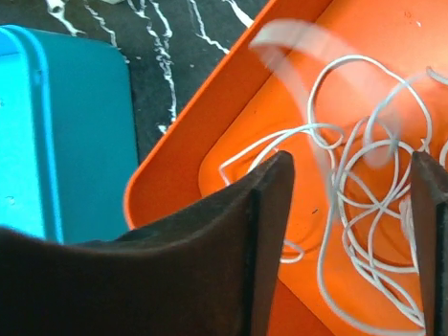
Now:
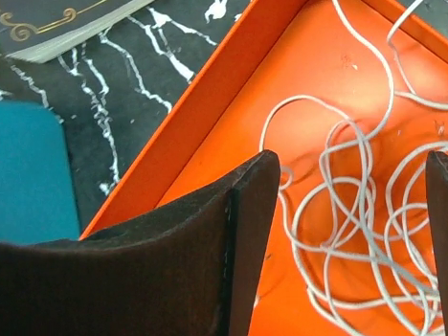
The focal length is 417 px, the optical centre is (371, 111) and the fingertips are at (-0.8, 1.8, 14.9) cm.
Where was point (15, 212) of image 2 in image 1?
[82, 143]
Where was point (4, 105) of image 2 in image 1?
[77, 43]
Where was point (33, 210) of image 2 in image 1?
[98, 143]
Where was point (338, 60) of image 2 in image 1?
[401, 16]
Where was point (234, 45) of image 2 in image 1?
out of view
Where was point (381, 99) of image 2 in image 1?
[443, 61]
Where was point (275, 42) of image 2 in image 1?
out of view
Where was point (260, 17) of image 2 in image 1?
out of view
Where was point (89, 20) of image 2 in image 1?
out of view
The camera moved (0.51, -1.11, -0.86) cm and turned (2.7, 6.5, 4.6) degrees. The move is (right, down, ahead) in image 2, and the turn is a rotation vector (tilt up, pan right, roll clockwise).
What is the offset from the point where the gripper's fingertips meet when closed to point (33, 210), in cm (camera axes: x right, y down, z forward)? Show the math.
Same point in image 1: (98, 143)
Lens distortion: small
Without the rotation = (98, 143) rotated by (-2.7, -6.5, -4.6) degrees = (27, 192)
Shift in y = 192 − 210 = -18 px
Pixels from centre = 192 − 111 = 81 px
Depth = (focal length × move down − pixels from centre × move ahead) / shift = (417 × (-1.11) − 81 × (-0.86)) / (-18) = (-462.87 − (-69.66)) / (-18) = -393.21 / (-18) = 21.8 cm
Right of the camera ≈ -17.9 cm
Down from the camera ≈ 5.2 cm
Offset = (right, down, depth) − fingertips = (-17.9, 5.2, 21.8) − (-0.8, 1.8, 14.9) = (-17.1, 3.4, 6.9) cm
Between the fingers? no
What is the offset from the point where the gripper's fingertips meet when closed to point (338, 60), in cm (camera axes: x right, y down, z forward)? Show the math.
Same point in image 1: (401, 16)
Lens distortion: small
Without the rotation = (401, 16) rotated by (-2.7, -6.5, -4.6) degrees = (347, 36)
Shift in y = 36 − 60 = -24 px
Pixels from centre = 36 − 111 = -75 px
Depth = (focal length × move down − pixels from centre × move ahead) / shift = (417 × (-1.11) − (-75) × (-0.86)) / (-24) = (-462.87 − 64.5) / (-24) = -527.37 / (-24) = 22.0 cm
Right of the camera = (x − centre x) × depth / focal length = (338 − 371) × 22.0 / 417 = -1.7 cm
Down from the camera = (y − centre y) × depth / focal length = (60 − 111) × 22.0 / 417 = -2.7 cm
Offset = (right, down, depth) − fingertips = (-1.7, -2.7, 22.0) − (-0.8, 1.8, 14.9) = (-0.9, -4.5, 7.1) cm
Between the fingers? no
